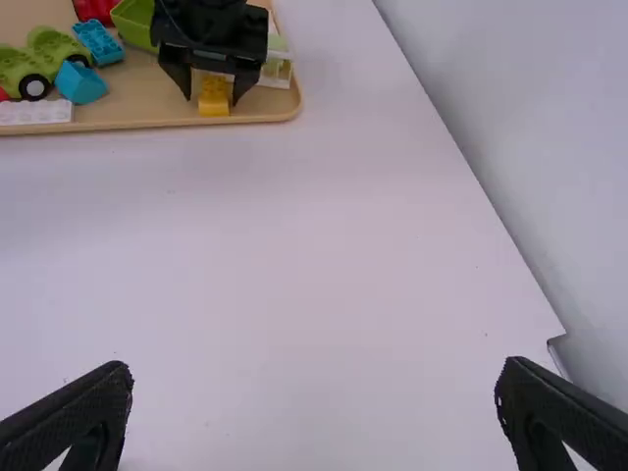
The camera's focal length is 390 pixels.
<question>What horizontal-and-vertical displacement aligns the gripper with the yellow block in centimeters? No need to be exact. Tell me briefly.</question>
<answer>About 11 cm left and 3 cm up.</answer>
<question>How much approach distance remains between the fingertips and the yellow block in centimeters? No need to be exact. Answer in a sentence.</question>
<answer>The yellow block is 38 cm ahead.</answer>
